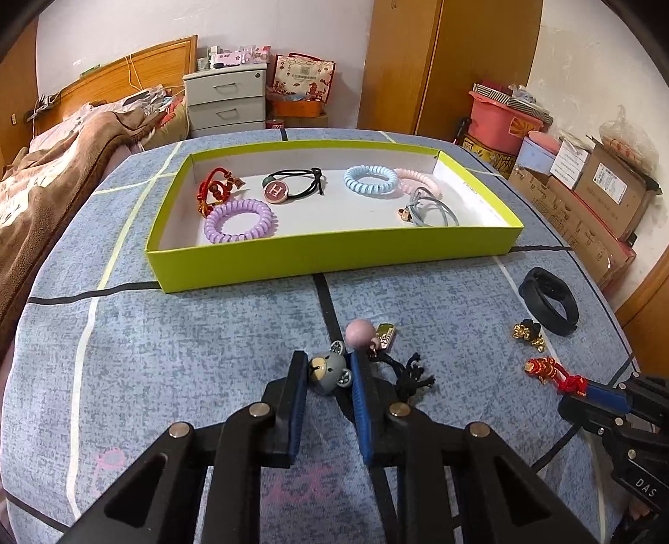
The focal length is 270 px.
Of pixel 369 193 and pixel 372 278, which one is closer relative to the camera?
pixel 372 278

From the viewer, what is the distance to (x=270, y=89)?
122.4 cm

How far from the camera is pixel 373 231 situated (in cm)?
14.4

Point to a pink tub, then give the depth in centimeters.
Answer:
(500,118), 74.8 centimeters

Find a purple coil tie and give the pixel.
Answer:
[239,221]

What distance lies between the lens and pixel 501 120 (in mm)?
749

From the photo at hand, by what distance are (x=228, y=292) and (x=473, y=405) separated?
15.0 cm

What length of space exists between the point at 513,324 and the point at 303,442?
6.12 inches

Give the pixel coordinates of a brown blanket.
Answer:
[51, 187]

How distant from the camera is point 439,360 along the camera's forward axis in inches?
5.11

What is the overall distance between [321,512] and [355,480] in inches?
0.79

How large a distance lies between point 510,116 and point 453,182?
87.1cm

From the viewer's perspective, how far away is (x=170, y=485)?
0.127 ft

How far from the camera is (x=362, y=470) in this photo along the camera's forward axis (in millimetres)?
88

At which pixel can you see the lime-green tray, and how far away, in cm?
(331, 252), 14.9 cm

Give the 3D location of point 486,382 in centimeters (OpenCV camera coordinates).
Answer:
(8.7, 6.0, 12.2)

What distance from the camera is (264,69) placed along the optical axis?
921 millimetres

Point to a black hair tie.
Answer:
(411, 374)

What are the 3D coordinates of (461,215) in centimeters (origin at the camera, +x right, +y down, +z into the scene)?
(12.4, -5.6, 23.4)

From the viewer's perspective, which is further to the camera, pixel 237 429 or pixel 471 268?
pixel 471 268

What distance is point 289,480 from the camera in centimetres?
8.3

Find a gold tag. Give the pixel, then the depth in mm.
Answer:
[385,336], 134 mm

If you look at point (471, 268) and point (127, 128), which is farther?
point (127, 128)
